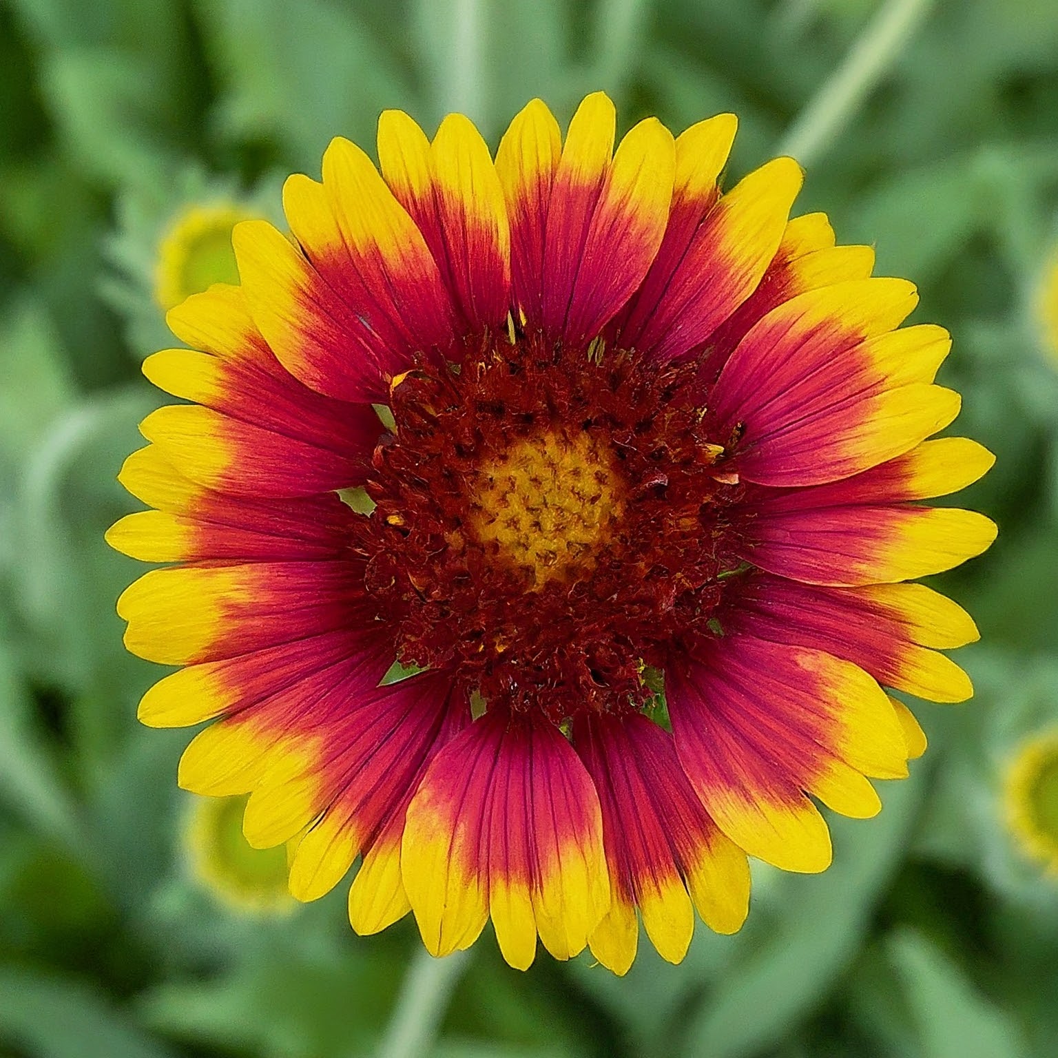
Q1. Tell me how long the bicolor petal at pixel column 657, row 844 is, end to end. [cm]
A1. 1.9 centimeters

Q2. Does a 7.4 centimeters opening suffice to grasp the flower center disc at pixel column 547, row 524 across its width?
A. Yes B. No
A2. A

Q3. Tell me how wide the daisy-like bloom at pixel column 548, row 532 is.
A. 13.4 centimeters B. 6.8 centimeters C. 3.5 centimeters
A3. B

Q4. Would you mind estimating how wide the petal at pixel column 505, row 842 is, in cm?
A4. 1.5 centimeters

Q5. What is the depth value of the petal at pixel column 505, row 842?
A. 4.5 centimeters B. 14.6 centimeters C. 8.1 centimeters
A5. B

